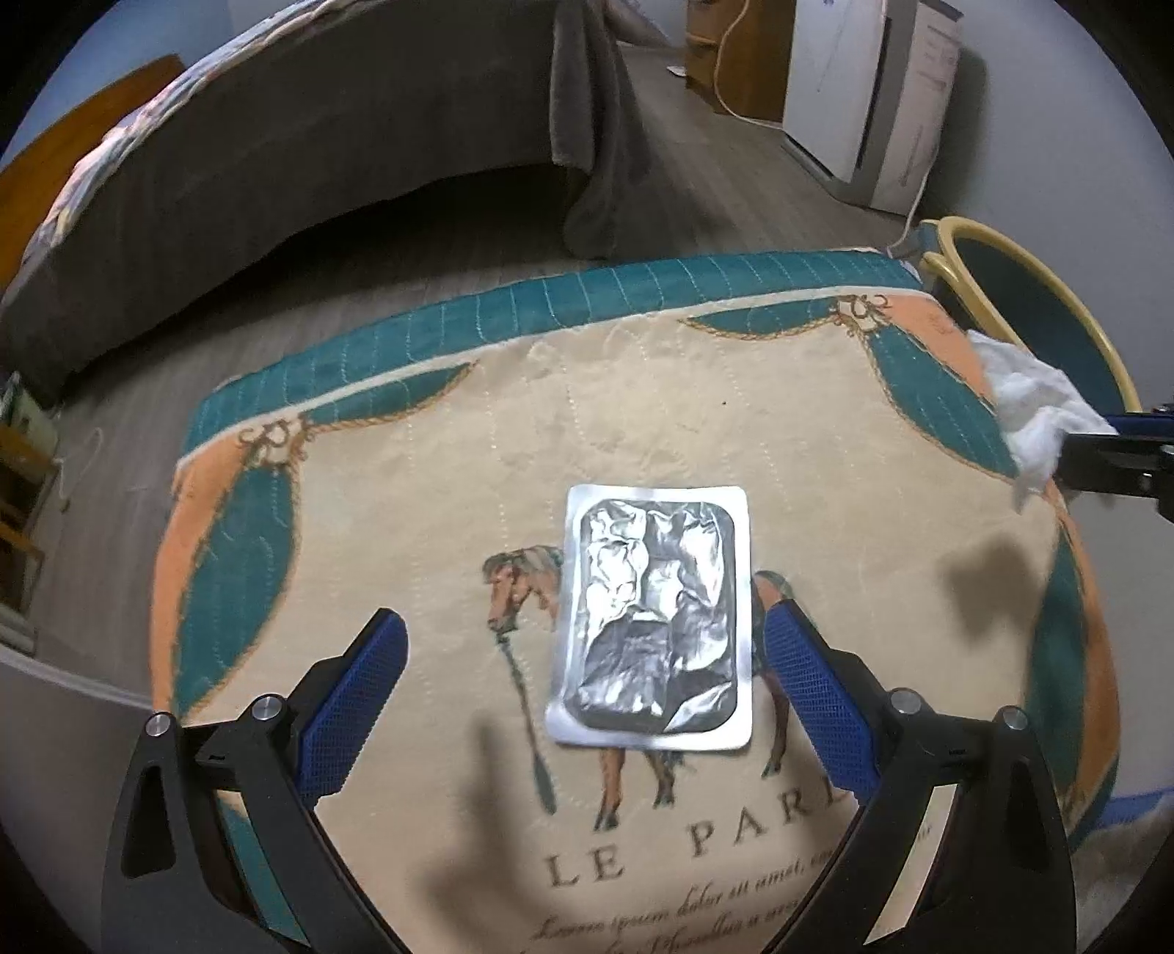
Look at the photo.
A grasp on the silver foil blister pack at (654, 597) requires a jaw opening of about 6.7 cm.
Comparing the rug at (405, 459) and the silver foil blister pack at (654, 597), the more distant object is the rug.
